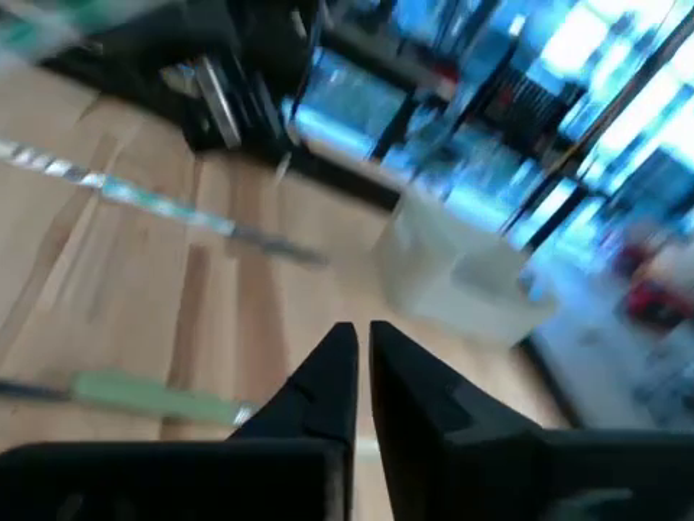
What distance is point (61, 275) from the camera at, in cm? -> 30.3 centimeters.
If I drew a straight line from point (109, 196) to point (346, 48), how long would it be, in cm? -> 66.2 centimeters.
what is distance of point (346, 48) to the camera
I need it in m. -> 0.909 meters.
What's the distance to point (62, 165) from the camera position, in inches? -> 15.3 inches.
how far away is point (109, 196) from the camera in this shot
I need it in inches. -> 15.3 inches.
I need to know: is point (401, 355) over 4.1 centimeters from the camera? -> Yes.
